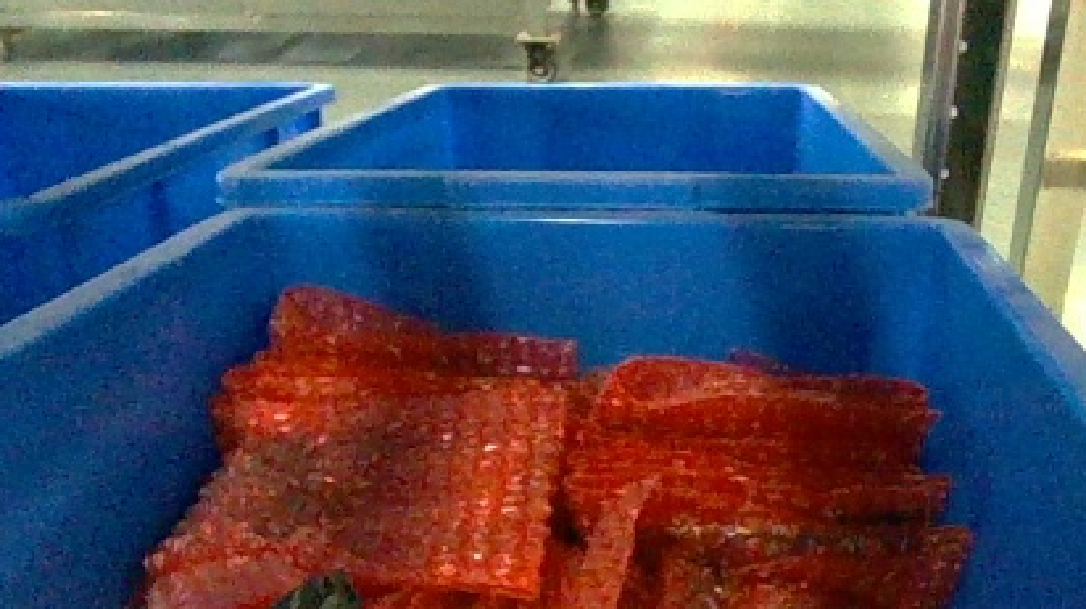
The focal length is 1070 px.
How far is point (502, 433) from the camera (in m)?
0.408
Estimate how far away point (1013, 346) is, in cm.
35.6
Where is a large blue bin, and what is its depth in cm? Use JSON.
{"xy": [620, 146], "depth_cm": 94.3}
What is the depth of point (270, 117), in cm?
79.7
